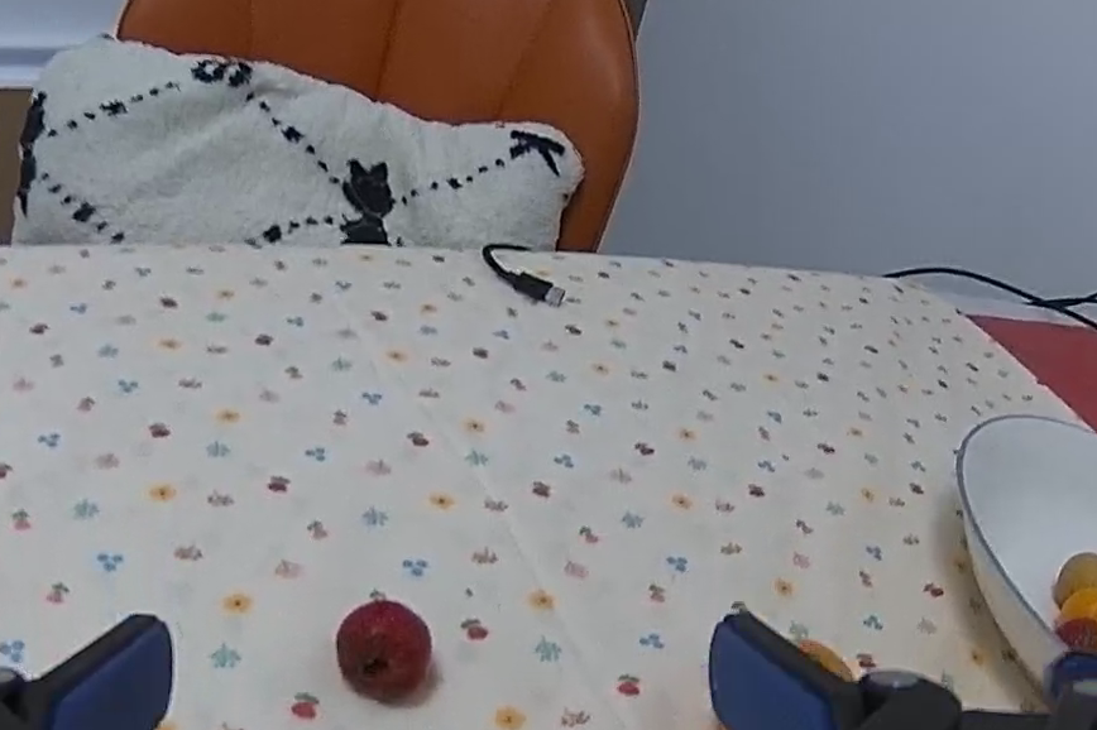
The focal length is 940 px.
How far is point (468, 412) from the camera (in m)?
0.36
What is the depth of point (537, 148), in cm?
79.4
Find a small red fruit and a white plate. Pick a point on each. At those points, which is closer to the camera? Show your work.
Small red fruit: at (382, 640), depth ≈ 22.9 cm
White plate: at (1049, 486), depth ≈ 36.0 cm
Depths: 22.9 < 36.0
Closer: small red fruit
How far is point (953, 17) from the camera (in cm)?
105.5
